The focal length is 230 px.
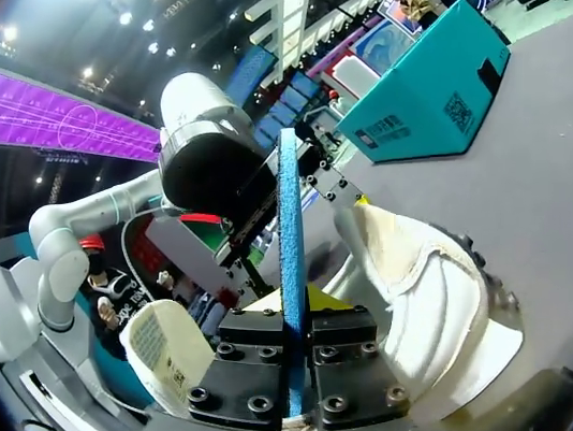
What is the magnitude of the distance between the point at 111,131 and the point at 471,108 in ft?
25.258

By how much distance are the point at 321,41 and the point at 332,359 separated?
9652 millimetres

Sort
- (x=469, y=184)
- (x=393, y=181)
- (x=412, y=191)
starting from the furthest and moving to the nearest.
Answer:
(x=393, y=181), (x=412, y=191), (x=469, y=184)

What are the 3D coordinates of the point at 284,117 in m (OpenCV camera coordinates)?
(-0.082, -3.414, 7.480)

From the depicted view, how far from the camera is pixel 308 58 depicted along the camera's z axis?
7.094m

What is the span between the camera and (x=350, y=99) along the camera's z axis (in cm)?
694.2

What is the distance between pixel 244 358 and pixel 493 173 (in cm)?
25.0

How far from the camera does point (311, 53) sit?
23.129ft

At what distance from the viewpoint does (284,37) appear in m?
6.441

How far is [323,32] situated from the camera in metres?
6.704

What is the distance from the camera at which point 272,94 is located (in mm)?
7315

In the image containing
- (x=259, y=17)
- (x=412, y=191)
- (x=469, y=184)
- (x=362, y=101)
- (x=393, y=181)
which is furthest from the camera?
(x=259, y=17)

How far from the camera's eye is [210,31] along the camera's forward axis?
4778mm

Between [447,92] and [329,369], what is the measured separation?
1.012ft

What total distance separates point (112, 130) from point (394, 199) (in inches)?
298.74

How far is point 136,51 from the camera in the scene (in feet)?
12.050

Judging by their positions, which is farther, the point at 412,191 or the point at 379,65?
the point at 379,65

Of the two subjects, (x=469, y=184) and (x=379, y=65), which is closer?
(x=469, y=184)

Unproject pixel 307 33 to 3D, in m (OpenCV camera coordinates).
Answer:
(0.696, -6.809, 6.566)

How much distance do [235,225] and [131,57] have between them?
659.2 cm

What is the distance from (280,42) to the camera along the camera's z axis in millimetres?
6397

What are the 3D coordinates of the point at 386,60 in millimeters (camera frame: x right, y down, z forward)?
(3456, -5381, 6047)

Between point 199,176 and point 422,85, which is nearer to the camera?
point 199,176
